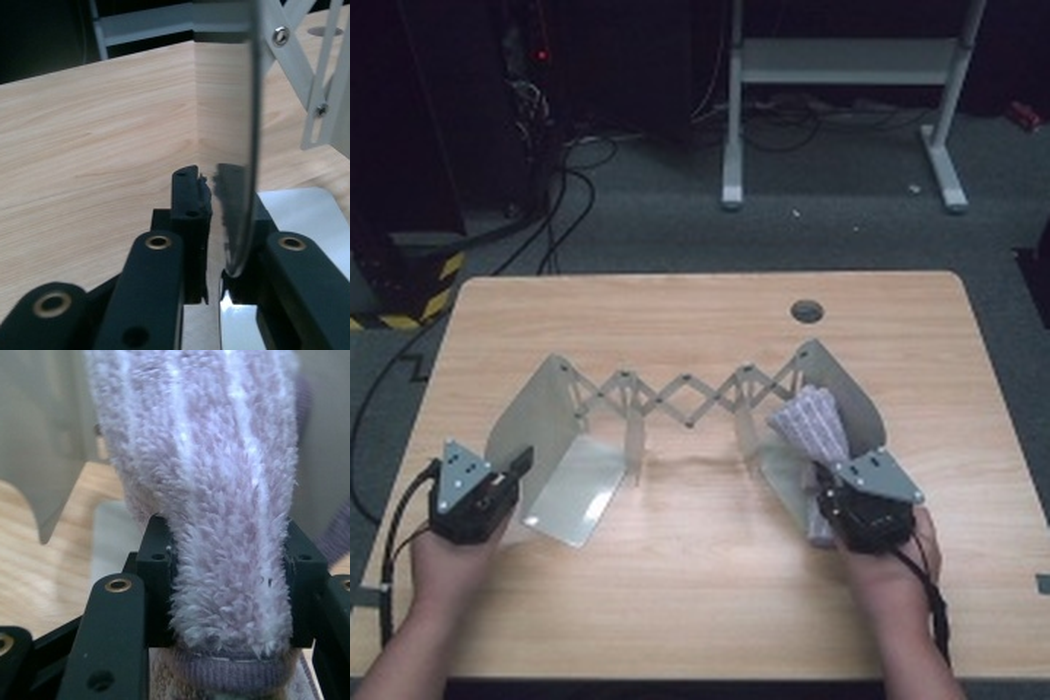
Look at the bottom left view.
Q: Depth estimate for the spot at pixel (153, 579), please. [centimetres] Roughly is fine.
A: Approx. 8 cm.
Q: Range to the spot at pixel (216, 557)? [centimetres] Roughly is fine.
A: Approx. 8 cm.
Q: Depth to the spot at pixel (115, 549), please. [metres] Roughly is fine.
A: Approx. 0.20 m.
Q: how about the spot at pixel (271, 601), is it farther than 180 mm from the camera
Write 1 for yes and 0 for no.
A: 0
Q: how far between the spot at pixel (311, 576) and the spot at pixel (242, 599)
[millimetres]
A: Approx. 18 mm.
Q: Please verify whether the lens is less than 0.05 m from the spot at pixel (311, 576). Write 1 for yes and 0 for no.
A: 0
